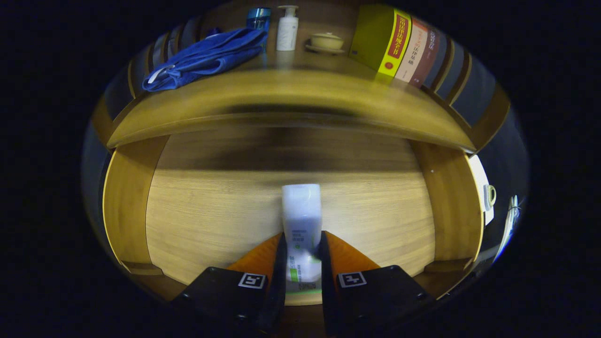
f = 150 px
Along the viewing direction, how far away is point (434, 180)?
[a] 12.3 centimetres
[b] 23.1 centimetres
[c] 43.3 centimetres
b
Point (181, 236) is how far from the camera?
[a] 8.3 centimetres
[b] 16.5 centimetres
b
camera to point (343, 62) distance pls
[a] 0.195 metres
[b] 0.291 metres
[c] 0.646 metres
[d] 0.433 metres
a
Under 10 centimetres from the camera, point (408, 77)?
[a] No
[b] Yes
a
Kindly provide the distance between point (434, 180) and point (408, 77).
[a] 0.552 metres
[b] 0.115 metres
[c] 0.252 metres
c
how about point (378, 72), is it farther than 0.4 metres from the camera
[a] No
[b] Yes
a
